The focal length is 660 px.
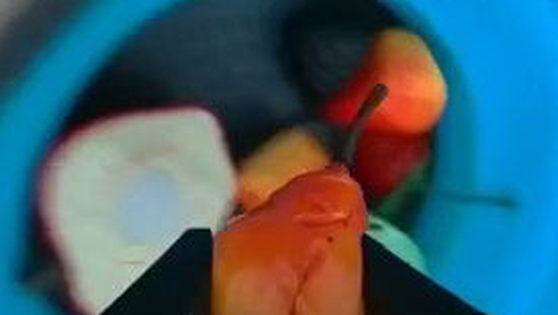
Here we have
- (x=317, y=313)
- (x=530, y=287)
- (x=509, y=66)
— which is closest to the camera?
(x=317, y=313)

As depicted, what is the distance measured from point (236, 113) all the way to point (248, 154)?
15 mm

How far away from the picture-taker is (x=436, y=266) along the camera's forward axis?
0.232 metres

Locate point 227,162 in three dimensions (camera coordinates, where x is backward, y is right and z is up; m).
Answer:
(-0.184, -0.015, -0.001)

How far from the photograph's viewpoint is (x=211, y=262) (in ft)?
0.302

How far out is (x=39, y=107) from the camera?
0.134 m

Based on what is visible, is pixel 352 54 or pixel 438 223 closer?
pixel 352 54

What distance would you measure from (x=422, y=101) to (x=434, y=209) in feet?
0.158

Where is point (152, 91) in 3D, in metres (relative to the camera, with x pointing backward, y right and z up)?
(-0.187, -0.037, 0.019)

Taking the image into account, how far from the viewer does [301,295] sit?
0.291ft

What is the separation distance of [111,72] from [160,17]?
2.0cm

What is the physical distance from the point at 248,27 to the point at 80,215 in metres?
0.073

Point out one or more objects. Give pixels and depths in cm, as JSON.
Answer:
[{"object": "small orange-yellow fruit", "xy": [293, 293], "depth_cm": 8.9}]

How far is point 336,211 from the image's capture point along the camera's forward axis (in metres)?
0.098

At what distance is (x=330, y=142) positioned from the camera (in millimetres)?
213

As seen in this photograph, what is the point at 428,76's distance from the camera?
0.656 ft

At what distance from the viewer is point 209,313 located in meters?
0.087
